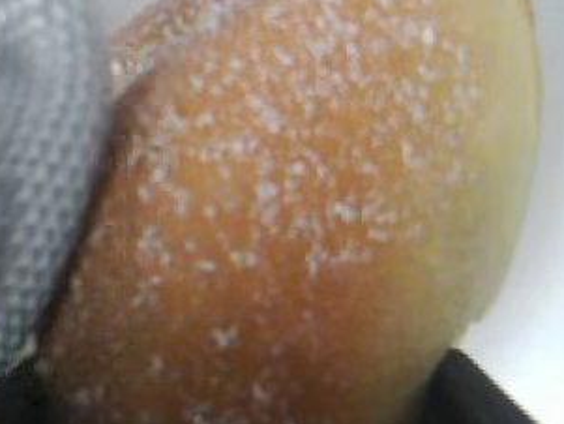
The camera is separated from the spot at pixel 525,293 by 19.7 cm.
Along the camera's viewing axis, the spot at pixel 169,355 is 9.3 cm out.
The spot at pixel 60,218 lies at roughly 10.2 cm from the camera.
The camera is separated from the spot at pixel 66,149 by 10.1 cm.
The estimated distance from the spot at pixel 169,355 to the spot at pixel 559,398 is 12.6 cm.
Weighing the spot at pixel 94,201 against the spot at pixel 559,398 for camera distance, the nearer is the spot at pixel 94,201.
